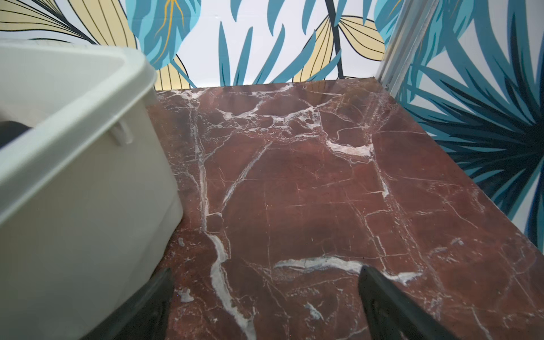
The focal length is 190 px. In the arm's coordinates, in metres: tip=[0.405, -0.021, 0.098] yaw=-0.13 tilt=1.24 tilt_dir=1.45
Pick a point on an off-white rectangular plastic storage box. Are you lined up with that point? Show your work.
Off-white rectangular plastic storage box: at (88, 191)
Going straight down, the gripper lands at: (268, 311)
Error right in the picture: about -0.086 m
Error up in the picture: about 0.024 m
Picture right, in the arm's axes = (cos(yaw), sin(yaw)) = (cos(-0.13), sin(-0.13)) = (0.992, -0.130)
Picture up, in the arm's axes = (-sin(yaw), cos(yaw)) = (0.130, 0.992)
Move = error right * picture right + error up * picture up = -0.086 * (0.992, -0.130) + 0.024 * (0.130, 0.992) = (-0.082, 0.035) m
New position = tip + move = (0.405, -0.021) + (-0.082, 0.035) = (0.323, 0.014) m
Length of the move = sqrt((-0.082)^2 + 0.035^2) = 0.089 m
Lined up (within 0.02 m)? 0.089 >= 0.02, so no
